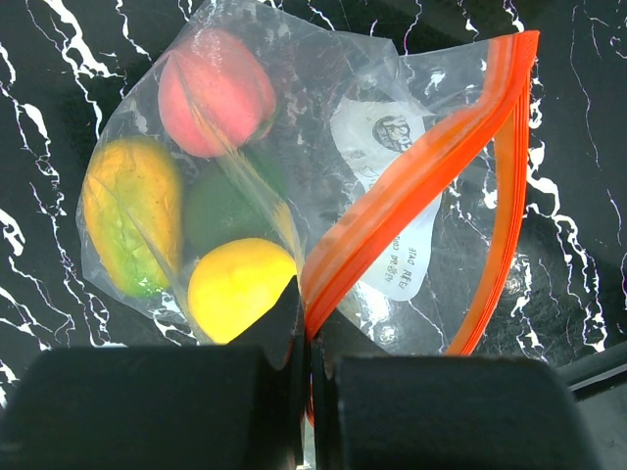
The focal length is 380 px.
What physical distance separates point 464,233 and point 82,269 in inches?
12.43

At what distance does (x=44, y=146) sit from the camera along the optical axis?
0.931 feet

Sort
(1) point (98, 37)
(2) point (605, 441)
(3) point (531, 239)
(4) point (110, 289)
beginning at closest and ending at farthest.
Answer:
(1) point (98, 37) → (4) point (110, 289) → (3) point (531, 239) → (2) point (605, 441)

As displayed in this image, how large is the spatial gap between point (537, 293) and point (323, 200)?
0.698ft

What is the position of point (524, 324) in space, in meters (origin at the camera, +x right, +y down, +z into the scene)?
(0.192, 0.079, 0.347)

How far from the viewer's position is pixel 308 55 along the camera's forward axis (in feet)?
0.97

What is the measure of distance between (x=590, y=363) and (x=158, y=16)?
0.48 m

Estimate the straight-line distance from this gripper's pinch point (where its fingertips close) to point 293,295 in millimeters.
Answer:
29

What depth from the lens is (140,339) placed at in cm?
31.6

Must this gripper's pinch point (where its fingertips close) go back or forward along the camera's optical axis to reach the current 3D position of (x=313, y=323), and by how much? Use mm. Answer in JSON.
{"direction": "back", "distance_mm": 53}

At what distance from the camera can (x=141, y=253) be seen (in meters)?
0.28

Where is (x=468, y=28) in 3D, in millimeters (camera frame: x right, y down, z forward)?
(121, -165, 298)

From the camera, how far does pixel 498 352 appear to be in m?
0.35

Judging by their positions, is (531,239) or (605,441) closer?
(531,239)

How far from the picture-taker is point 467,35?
0.979 ft

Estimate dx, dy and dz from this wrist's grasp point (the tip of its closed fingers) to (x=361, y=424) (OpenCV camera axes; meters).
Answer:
(0.006, -0.004, -0.118)

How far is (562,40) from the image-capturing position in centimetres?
30.6

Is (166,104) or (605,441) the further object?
(605,441)

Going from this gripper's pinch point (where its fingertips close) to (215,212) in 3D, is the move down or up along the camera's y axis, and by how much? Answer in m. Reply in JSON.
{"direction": "up", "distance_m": 0.038}

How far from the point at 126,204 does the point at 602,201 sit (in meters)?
0.39

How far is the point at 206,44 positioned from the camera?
0.28 metres

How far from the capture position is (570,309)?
1.145ft

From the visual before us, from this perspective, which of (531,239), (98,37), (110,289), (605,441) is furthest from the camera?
(605,441)

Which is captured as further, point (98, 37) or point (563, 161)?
point (563, 161)

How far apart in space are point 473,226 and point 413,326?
0.331 feet

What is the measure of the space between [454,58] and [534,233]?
16.4 centimetres

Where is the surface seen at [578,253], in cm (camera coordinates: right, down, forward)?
(23.7, 1.3, 34.0)
